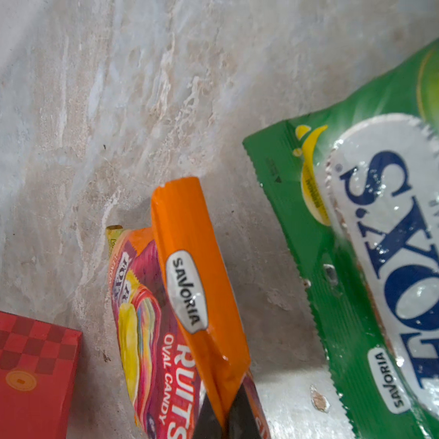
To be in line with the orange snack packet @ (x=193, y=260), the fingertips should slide 0.3 inches to the left.
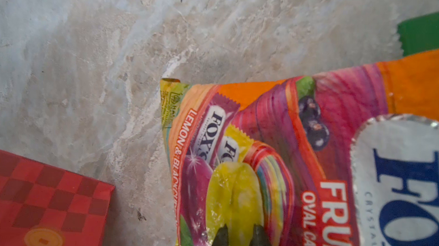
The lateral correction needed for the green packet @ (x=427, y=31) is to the right.
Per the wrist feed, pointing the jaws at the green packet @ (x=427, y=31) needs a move up.
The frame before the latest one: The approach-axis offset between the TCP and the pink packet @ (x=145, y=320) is 1.1 inches.
